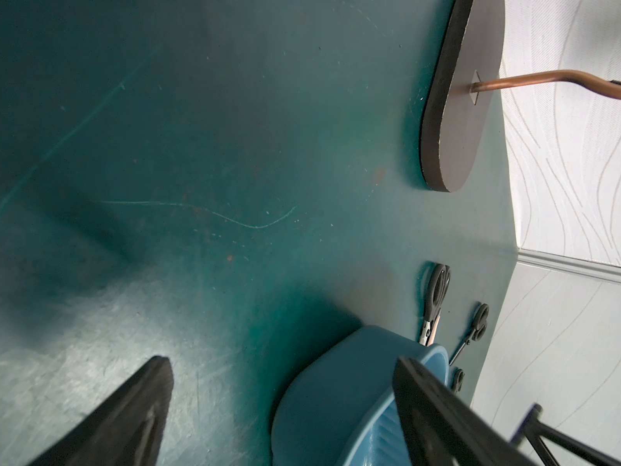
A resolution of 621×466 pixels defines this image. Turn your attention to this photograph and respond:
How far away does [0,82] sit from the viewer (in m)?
0.072

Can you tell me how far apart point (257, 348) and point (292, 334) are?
0.030 m

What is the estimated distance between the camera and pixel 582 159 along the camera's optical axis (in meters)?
0.502

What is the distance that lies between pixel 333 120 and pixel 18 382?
0.658ft

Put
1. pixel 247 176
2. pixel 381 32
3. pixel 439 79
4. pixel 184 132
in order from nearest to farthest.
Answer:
pixel 184 132
pixel 247 176
pixel 381 32
pixel 439 79

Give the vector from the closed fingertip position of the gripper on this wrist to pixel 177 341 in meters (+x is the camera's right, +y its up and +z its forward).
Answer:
(-0.060, -0.005, 0.035)

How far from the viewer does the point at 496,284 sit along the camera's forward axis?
0.646m

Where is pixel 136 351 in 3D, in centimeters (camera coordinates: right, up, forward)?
(-8.3, -5.2, 11.7)

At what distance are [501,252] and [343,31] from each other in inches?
24.71

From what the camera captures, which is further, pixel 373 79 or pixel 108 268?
pixel 373 79

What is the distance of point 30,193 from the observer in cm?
8.2

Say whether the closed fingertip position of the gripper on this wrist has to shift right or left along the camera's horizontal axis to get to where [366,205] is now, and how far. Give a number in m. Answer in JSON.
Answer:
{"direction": "right", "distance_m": 0.057}

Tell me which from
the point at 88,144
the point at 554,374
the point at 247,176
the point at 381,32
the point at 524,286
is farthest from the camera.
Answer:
the point at 524,286

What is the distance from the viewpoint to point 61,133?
8.5 cm

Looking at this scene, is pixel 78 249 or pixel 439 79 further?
pixel 439 79

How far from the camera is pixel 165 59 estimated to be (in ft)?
0.341

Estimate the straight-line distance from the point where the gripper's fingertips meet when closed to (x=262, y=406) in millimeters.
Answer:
111

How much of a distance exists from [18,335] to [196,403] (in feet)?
0.298

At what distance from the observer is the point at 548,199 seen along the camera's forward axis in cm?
60.8

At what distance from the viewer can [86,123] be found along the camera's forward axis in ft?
0.293

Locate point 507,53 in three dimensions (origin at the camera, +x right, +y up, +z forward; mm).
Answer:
(287, 249, 410)

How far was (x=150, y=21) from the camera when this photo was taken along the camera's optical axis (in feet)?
0.321

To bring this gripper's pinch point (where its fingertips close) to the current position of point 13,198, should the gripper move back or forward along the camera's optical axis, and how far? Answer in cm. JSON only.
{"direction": "back", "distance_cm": 1.7}

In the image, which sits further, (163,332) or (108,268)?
(163,332)

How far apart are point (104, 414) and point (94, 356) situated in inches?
2.47

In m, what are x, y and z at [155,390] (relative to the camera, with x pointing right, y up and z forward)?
(-0.048, -0.045, 0.077)

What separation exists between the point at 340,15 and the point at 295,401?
0.790ft
